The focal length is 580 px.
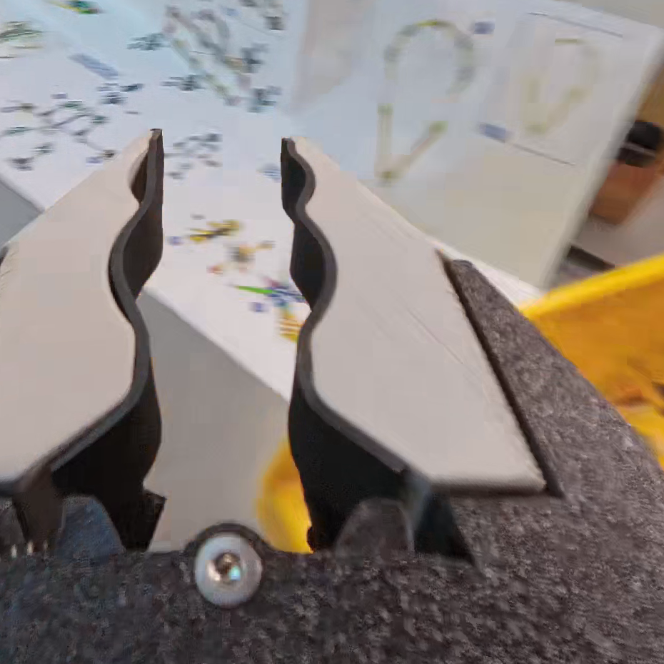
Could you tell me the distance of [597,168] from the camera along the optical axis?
12.26 inches

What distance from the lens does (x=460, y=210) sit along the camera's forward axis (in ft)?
1.138

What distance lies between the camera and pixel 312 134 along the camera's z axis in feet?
1.237

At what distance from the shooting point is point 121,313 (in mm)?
81

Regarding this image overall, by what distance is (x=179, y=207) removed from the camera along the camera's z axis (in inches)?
12.97

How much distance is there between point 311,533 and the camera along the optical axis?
0.201 meters
